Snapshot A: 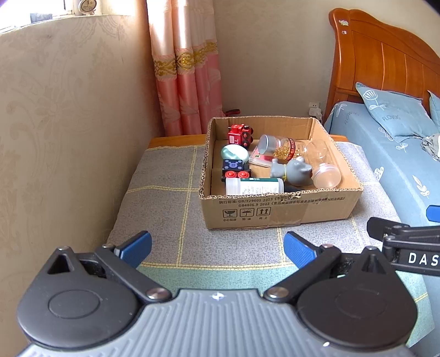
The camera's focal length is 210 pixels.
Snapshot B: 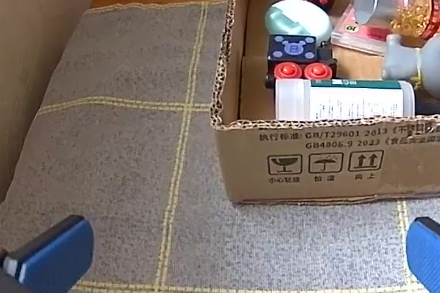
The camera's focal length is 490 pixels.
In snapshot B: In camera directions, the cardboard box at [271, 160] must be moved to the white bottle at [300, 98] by 1.6 centimeters to the right, 3.6 centimeters up and 0.4 centimeters back.
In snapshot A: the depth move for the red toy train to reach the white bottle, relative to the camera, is closer
